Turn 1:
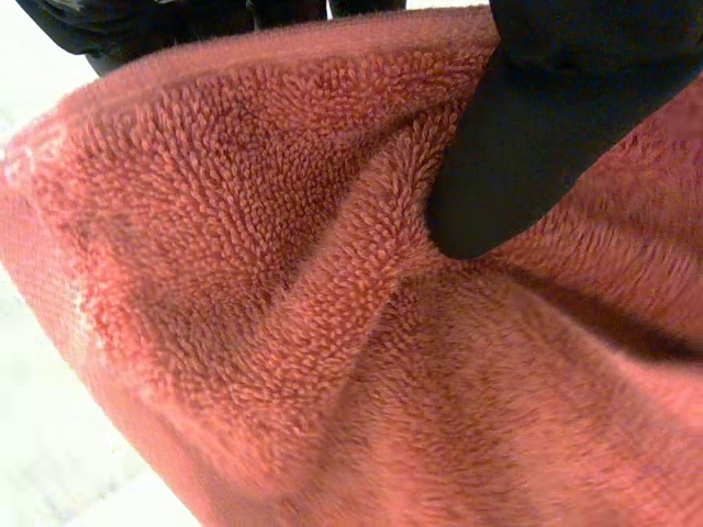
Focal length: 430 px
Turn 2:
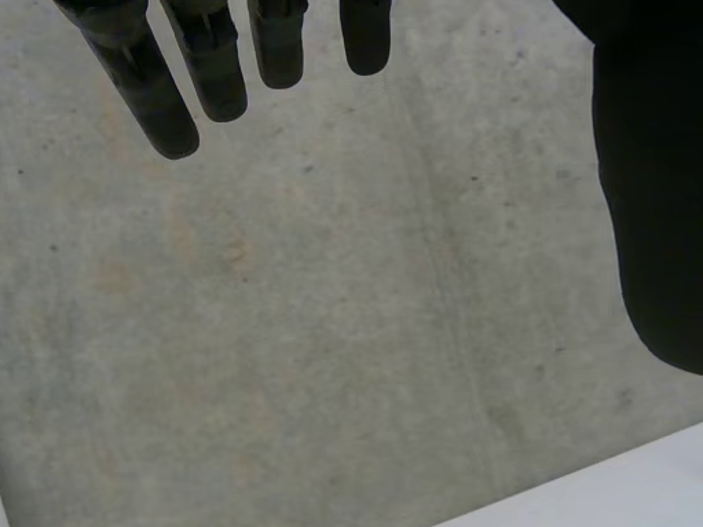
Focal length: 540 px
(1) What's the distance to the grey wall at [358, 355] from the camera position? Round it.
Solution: Approx. 69 cm
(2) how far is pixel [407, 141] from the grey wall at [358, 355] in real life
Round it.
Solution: Approx. 29 cm
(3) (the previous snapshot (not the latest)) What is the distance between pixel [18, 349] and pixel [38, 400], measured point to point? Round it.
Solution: Approx. 6 cm
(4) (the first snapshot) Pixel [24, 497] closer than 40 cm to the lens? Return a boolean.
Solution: False
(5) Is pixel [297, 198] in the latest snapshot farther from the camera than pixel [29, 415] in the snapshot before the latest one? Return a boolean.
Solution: True
